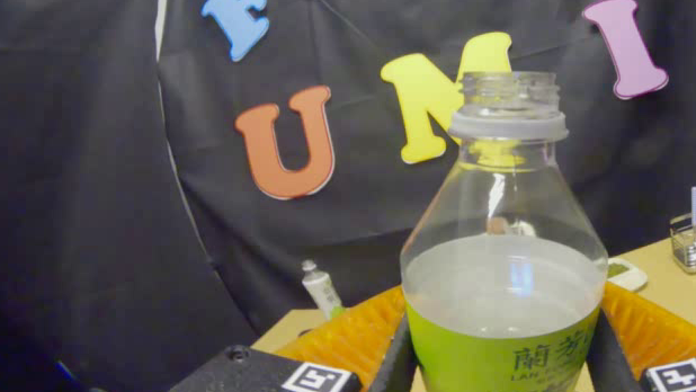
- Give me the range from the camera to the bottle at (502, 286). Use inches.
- 3.3 in.
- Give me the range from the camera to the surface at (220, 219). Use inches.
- 40.3 in.
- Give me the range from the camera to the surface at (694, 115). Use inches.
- 22.1 in.
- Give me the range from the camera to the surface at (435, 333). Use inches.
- 3.8 in.
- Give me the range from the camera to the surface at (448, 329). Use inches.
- 3.6 in.
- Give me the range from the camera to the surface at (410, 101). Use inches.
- 33.2 in.
